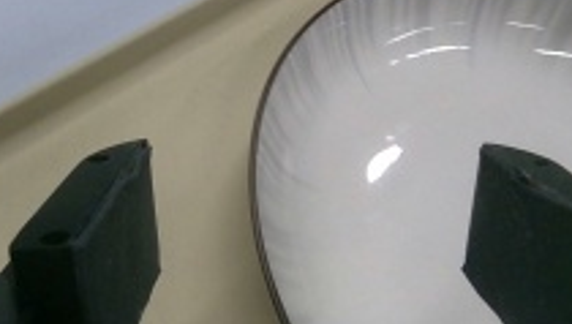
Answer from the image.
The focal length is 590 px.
[INFO] distance from camera to the spot at pixel 290,257 (centimetres): 18.0
[INFO] distance camera to the spot at pixel 134,110 (centimetres): 19.3
[INFO] closer to viewer the spot at pixel 162,34 vs the spot at pixel 123,172: spot at pixel 123,172
[INFO] camera-to-spot at pixel 20,140 distance (centimetres): 17.7
